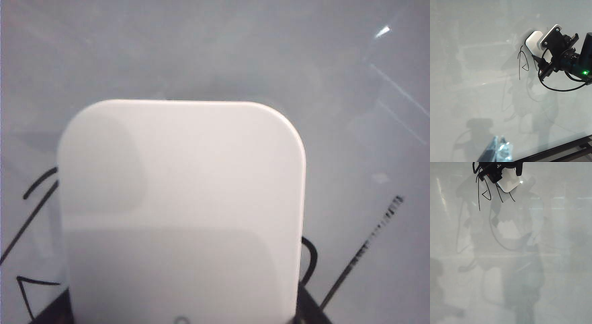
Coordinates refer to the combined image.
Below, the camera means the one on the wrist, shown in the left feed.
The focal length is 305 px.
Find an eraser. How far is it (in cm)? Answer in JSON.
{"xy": [182, 210], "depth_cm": 8.7}
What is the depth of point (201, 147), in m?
0.085
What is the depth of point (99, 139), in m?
0.083
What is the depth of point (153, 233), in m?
0.087
